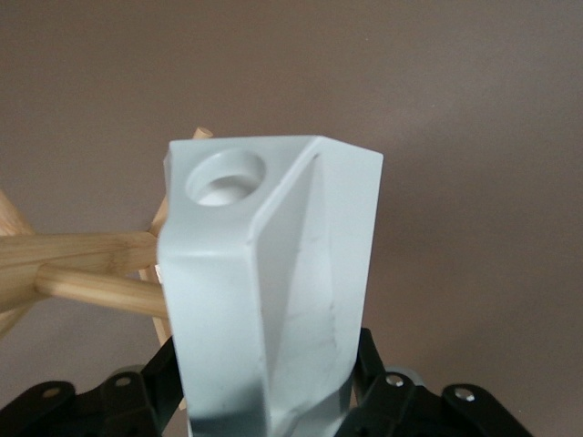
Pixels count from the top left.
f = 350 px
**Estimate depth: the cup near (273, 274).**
11.2 cm.

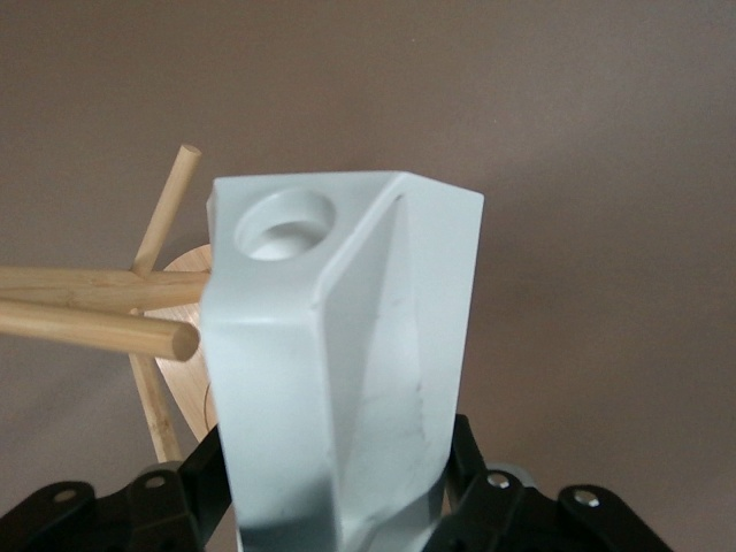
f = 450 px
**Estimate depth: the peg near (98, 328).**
10.9 cm.

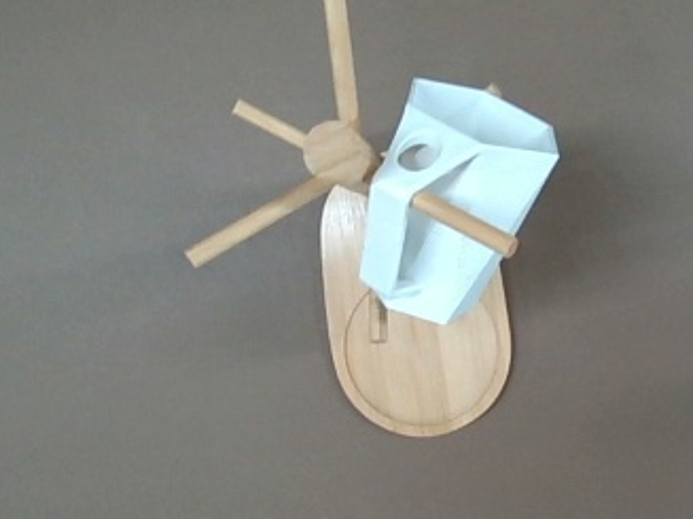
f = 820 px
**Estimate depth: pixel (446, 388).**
62.1 cm.

